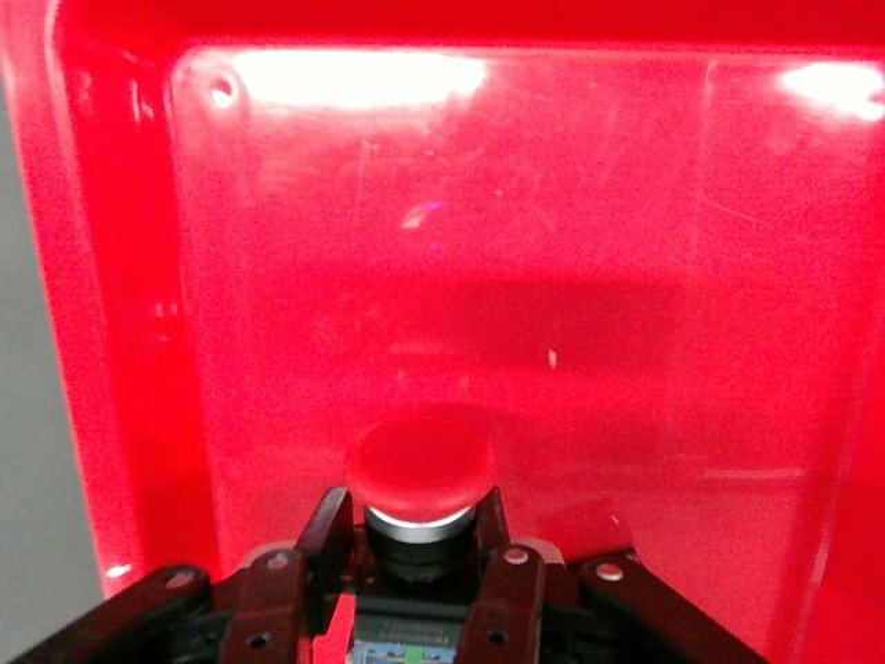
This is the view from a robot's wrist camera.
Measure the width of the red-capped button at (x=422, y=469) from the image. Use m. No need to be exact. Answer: Roughly 0.04 m
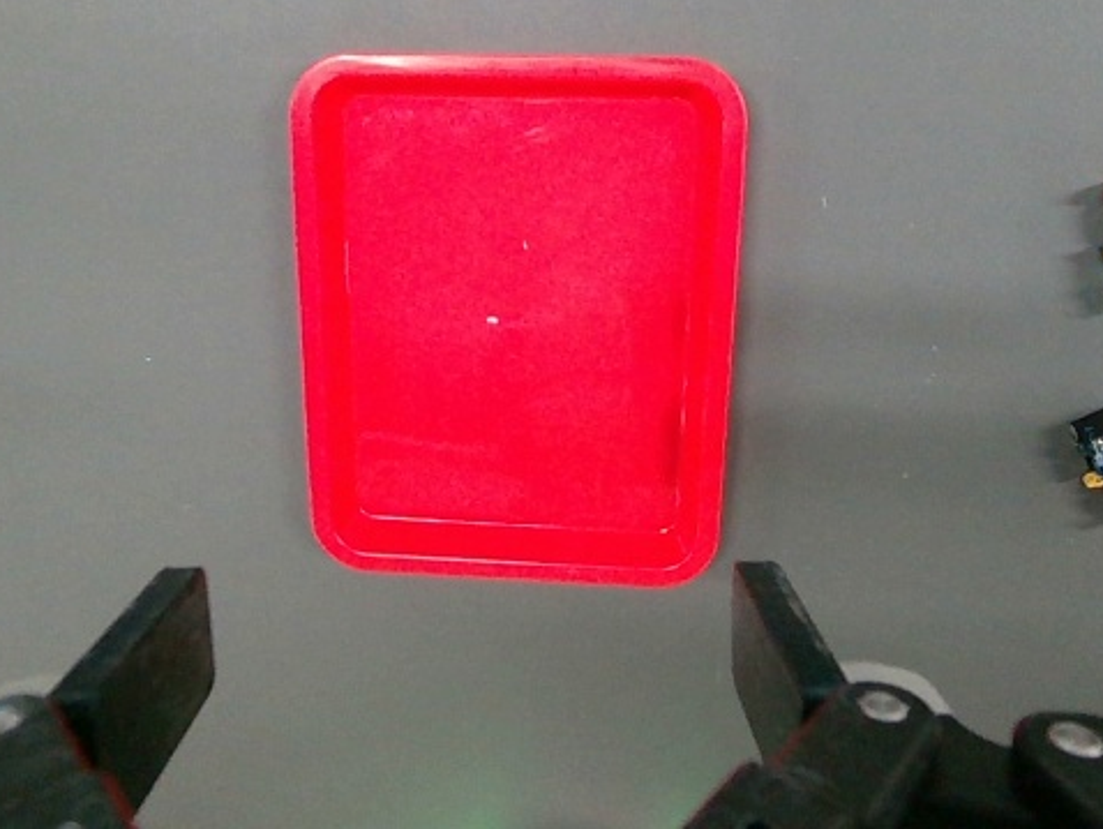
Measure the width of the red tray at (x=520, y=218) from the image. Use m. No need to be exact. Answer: Roughly 0.27 m
